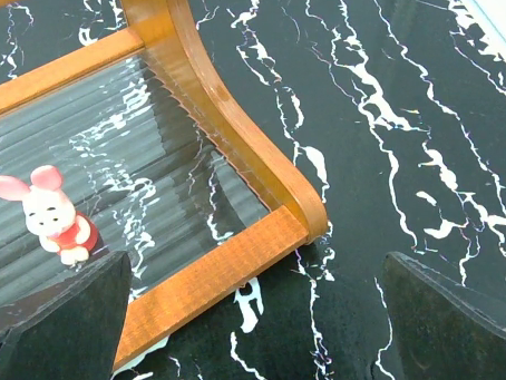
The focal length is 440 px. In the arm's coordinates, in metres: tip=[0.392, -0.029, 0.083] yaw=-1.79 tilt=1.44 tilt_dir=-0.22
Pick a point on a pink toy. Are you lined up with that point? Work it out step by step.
Pink toy: at (68, 234)
Where the gripper would land if lowered vertically: (260, 326)
Error right in the image ≈ -0.082 m
Error up in the image ≈ 0.028 m
Image right, in the arm's axes = (cos(yaw), sin(yaw)) = (cos(-1.79), sin(-1.79)) = (-0.217, -0.976)
Image up, in the arm's axes = (-sin(yaw), cos(yaw)) = (0.976, -0.217)
Move = error right × image right + error up × image up = -0.082 × (-0.217, -0.976) + 0.028 × (0.976, -0.217) = (0.045, 0.074) m
Goal = tip + move = (0.392, -0.029) + (0.045, 0.074) = (0.437, 0.045) m
Distance to move = √(0.045² + 0.074²) = 0.087 m
Lined up (within 0.02 m)? 0.087 ≥ 0.02, so no
